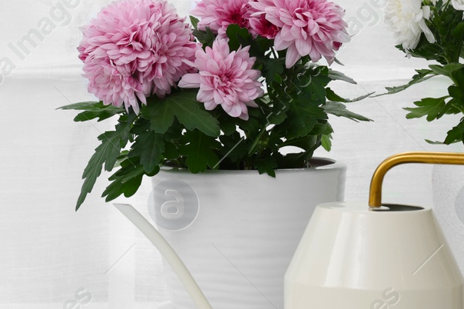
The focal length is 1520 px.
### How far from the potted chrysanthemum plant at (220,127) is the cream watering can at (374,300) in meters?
0.185

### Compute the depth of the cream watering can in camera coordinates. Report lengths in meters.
0.938

